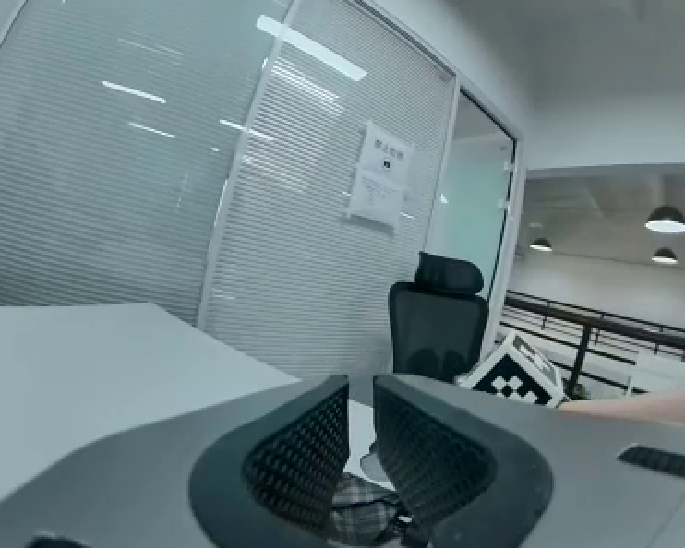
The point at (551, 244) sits 4.5 metres from the camera.
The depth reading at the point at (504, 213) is 2.0 metres.
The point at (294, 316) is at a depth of 1.2 metres.
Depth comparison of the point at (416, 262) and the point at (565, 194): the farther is the point at (565, 194).
